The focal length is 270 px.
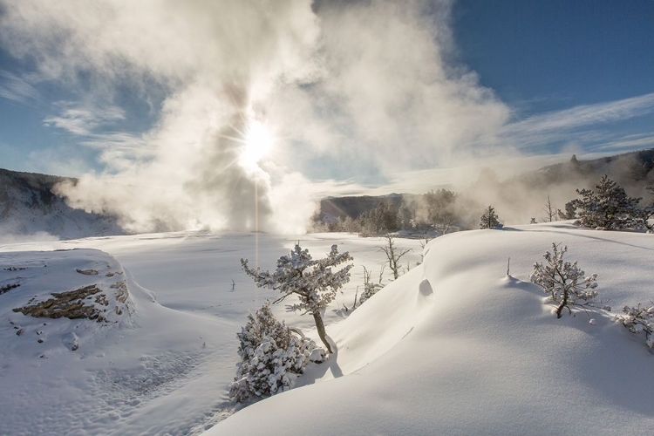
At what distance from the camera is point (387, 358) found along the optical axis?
181 inches

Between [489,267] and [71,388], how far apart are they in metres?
12.0

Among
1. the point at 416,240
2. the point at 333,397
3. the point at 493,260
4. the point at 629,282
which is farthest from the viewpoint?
the point at 416,240

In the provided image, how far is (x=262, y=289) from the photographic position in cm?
2244

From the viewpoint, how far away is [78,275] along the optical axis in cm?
1118

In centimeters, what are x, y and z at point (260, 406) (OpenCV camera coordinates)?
(-112, 316, 448)

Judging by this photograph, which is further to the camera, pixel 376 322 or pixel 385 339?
pixel 376 322

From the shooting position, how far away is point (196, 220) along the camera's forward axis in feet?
252

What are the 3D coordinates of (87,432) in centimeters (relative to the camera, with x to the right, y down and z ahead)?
(-595, 532, 666)

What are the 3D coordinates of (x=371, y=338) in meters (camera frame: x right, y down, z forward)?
(1.29, 3.55, 7.87)

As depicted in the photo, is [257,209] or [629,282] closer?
[629,282]

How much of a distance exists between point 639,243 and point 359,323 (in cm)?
789

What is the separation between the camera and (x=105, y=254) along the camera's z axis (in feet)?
44.1

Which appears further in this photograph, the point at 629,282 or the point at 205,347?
the point at 205,347

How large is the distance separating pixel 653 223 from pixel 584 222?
100 inches

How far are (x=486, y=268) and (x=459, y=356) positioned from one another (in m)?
3.04

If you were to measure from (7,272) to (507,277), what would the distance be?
16290mm

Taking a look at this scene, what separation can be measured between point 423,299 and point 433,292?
33 cm

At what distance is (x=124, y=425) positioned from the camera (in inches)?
270

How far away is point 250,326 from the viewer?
28.0 feet

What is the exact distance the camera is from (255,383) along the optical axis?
717 centimetres

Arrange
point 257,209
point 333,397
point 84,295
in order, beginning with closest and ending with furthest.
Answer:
1. point 333,397
2. point 84,295
3. point 257,209

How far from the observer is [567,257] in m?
6.48
